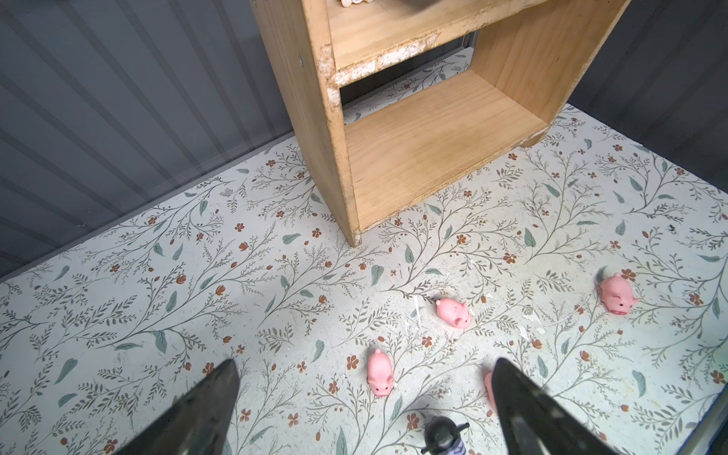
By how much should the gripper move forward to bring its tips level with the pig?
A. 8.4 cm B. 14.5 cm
B
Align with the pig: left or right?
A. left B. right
B
